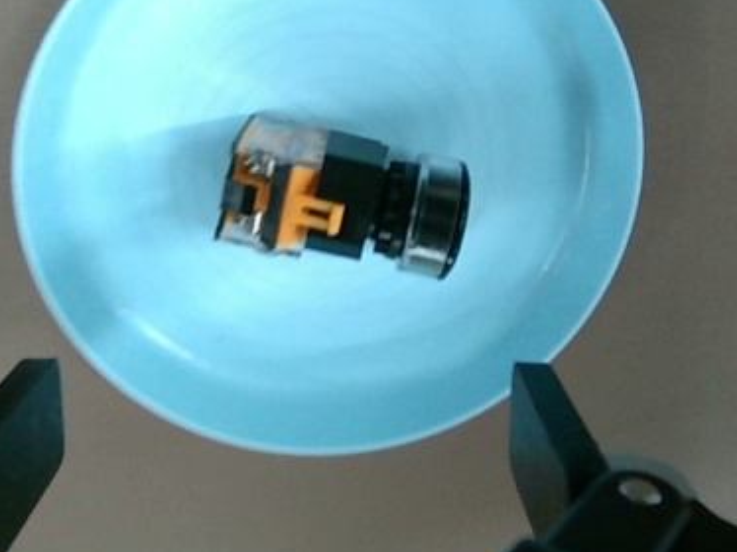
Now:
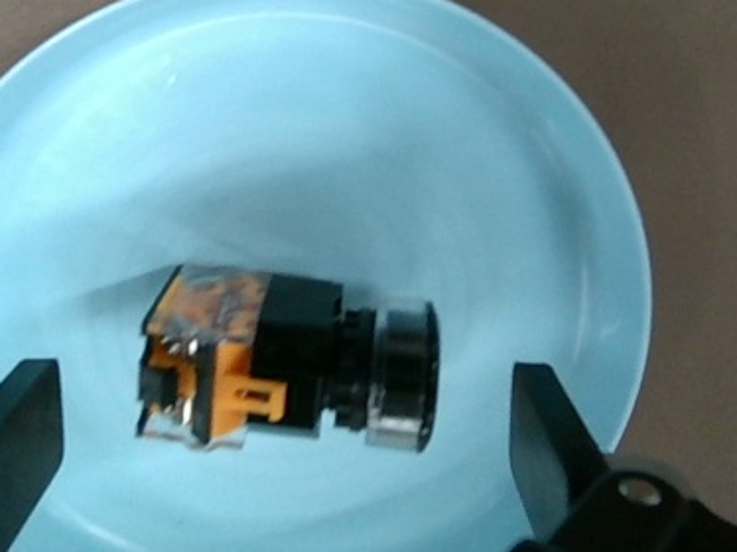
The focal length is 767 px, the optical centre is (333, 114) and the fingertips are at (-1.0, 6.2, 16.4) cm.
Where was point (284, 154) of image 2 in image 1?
[349, 30]
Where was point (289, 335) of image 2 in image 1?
[349, 169]
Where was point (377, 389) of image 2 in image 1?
[415, 223]
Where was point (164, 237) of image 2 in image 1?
[242, 90]
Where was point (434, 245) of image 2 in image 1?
[465, 121]
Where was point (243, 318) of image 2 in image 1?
[311, 153]
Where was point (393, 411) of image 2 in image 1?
[426, 242]
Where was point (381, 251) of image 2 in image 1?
[421, 121]
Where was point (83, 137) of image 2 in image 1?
[180, 0]
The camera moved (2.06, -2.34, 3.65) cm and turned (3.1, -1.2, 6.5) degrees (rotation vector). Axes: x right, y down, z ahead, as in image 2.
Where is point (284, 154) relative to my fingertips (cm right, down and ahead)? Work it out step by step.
Match in image 1: (349, 30)
Lens distortion: small
Corrected for the turn = (349, 30) rotated by (-3.1, 1.2, -6.5) degrees = (358, 69)
Parallax in y = 69 - 154 = -85 px
Pixels from centre = 69 - 114 = -45 px
Depth = (focal length * move down - pixels from centre * move ahead) / parallax = (767 * (-2.34) - (-45) * 3.65) / (-85) = (-1794.78 - (-164.25)) / (-85) = -1630.53 / (-85) = 19.2 cm
Right of the camera = (x - centre x) * depth / focal length = (284 - 333) * 19.2 / 767 = -1.2 cm
Down from the camera = (y - centre y) * depth / focal length = (154 - 114) * 19.2 / 767 = 1.0 cm
From the fingertips = (right, down, depth) - fingertips = (-1.2, 1.0, 19.2) - (-1.0, 6.2, 16.4) = (-0.2, -5.2, 2.8) cm
Would the fingertips close on that exact spot? no
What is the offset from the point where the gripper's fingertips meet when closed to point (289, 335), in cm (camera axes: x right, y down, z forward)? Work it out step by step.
Match in image 1: (349, 169)
Lens distortion: small
Corrected for the turn = (349, 169) rotated by (-3.1, 1.2, -6.5) degrees = (374, 208)
Parallax in y = 208 - 335 = -127 px
Pixels from centre = 208 - 114 = 94 px
Depth = (focal length * move down - pixels from centre * move ahead) / parallax = (767 * (-2.34) - 94 * 3.65) / (-127) = (-1794.78 - 343.1) / (-127) = -2137.88 / (-127) = 16.8 cm
Right of the camera = (x - centre x) * depth / focal length = (289 - 333) * 16.8 / 767 = -1.0 cm
Down from the camera = (y - centre y) * depth / focal length = (335 - 114) * 16.8 / 767 = 4.8 cm
From the fingertips = (right, down, depth) - fingertips = (-1.0, 4.8, 16.8) - (-1.0, 6.2, 16.4) = (0.0, -1.4, 0.4) cm
Would the fingertips close on that exact spot? maybe
